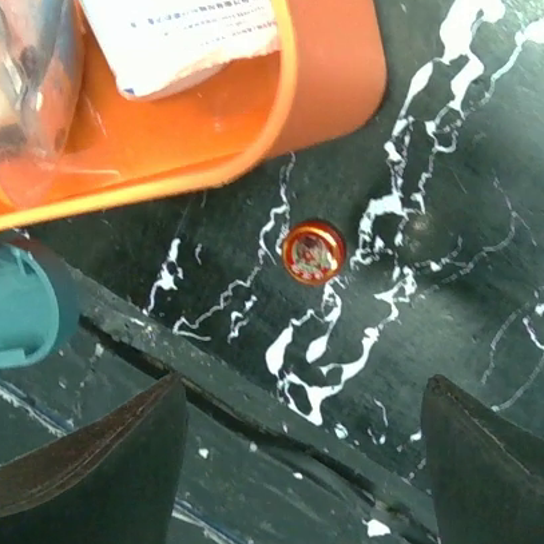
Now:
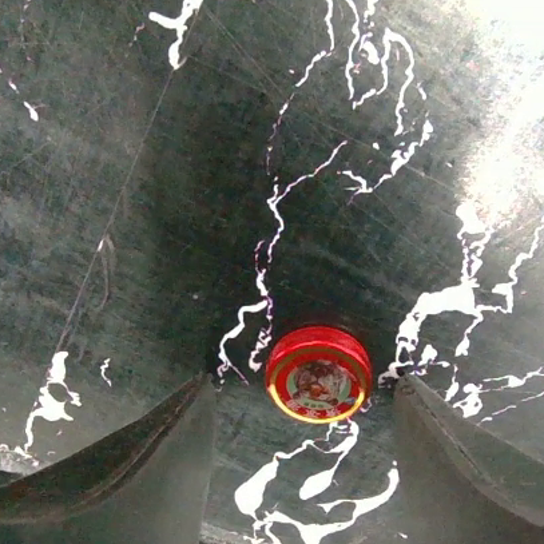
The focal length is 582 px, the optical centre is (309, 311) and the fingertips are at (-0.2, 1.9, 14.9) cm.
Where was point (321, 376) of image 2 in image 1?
[311, 247]
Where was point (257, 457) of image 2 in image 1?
[279, 323]
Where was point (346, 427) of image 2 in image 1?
[333, 299]
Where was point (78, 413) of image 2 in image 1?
[180, 284]
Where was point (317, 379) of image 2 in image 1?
[308, 249]
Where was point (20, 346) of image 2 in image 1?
[156, 235]
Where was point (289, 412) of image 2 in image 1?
[294, 275]
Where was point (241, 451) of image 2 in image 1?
[271, 316]
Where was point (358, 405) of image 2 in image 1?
[334, 271]
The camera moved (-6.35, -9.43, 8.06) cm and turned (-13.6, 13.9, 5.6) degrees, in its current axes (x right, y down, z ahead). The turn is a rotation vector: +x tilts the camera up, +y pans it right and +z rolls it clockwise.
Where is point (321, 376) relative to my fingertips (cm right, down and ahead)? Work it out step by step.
Same point in image 1: (311, 247)
Lens distortion: small
Corrected for the turn = (311, 247) rotated by (13.6, -13.9, -5.6) degrees = (148, 103)
Disparity in y = 103 - 376 = -273 px
Pixels from centre = 103 - 311 = -208 px
Depth = (focal length · move down - pixels from centre · move ahead) / disparity = (582 · (-9.43) - (-208) · 8.06) / (-273) = (-5488.26 - (-1676.48)) / (-273) = -3811.78 / (-273) = 14.0 cm
Right of the camera = (x - centre x) · depth / focal length = (321 - 309) · 14.0 / 582 = 0.3 cm
Down from the camera = (y - centre y) · depth / focal length = (376 - 311) · 14.0 / 582 = 1.6 cm
From the fingertips = (right, down, depth) - fingertips = (0.3, 1.6, 14.0) - (-0.2, 1.9, 14.9) = (0.5, -0.3, -0.9) cm
Between the fingers? yes
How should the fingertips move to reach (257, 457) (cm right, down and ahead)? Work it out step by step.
Same point in image 1: (279, 323)
Lens distortion: small
Corrected for the turn = (279, 323) rotated by (13.6, -13.9, -5.6) degrees = (124, 190)
Disparity in y = 190 - 457 = -267 px
Pixels from centre = 190 - 311 = -121 px
Depth = (focal length · move down - pixels from centre · move ahead) / disparity = (582 · (-9.43) - (-121) · 8.06) / (-267) = (-5488.26 - (-975.26)) / (-267) = -4513 / (-267) = 16.9 cm
Right of the camera = (x - centre x) · depth / focal length = (257 - 309) · 16.9 / 582 = -1.5 cm
Down from the camera = (y - centre y) · depth / focal length = (457 - 311) · 16.9 / 582 = 4.2 cm
From the fingertips = (right, down, depth) - fingertips = (-1.5, 4.2, 16.9) - (-0.2, 1.9, 14.9) = (-1.3, 2.3, 2.0) cm
Between the fingers? no
